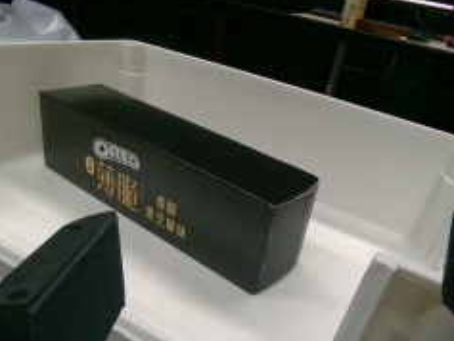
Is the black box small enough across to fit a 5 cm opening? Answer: No.
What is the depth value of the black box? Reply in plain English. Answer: 20.6 cm from the camera.
